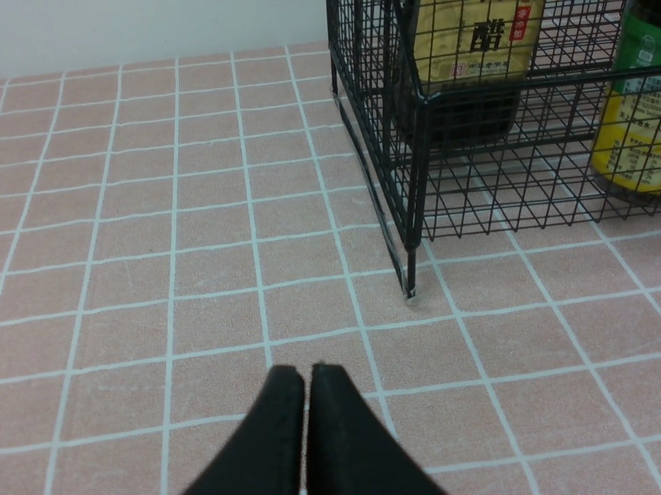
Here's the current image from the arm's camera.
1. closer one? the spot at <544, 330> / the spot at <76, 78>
The spot at <544, 330> is in front.
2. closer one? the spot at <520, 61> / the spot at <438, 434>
The spot at <438, 434> is in front.
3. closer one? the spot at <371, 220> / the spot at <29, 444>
The spot at <29, 444> is in front.
